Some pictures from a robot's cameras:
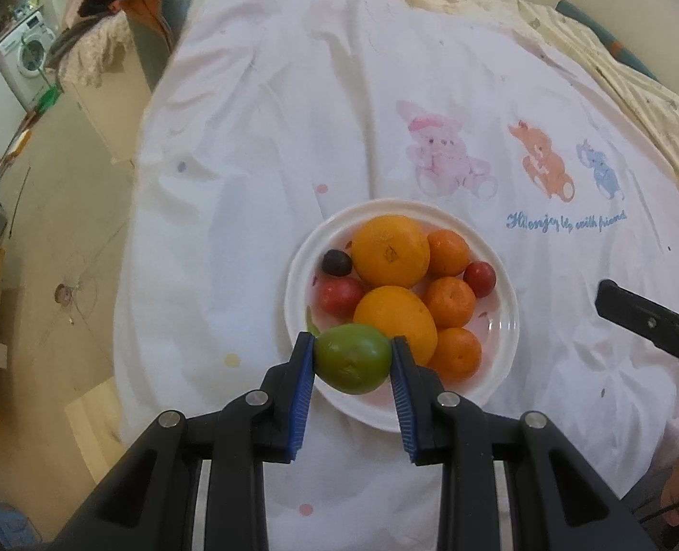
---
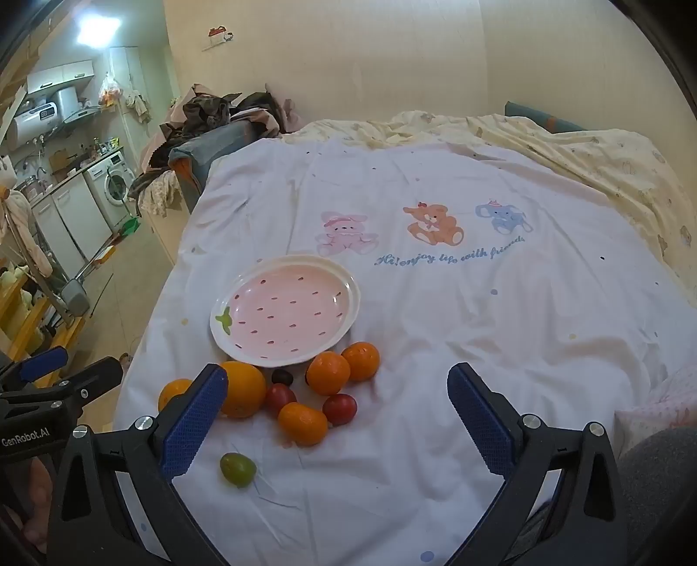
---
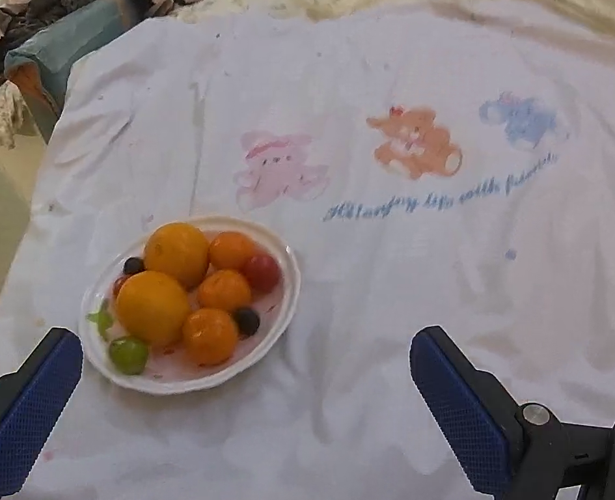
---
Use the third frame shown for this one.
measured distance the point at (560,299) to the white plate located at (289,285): 228 mm
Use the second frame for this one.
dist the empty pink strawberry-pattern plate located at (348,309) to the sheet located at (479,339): 164 mm
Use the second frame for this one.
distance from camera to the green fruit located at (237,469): 179 mm
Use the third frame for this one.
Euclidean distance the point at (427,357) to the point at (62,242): 405 mm
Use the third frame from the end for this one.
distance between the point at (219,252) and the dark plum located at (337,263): 92 mm
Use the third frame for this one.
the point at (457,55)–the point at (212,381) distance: 616 mm
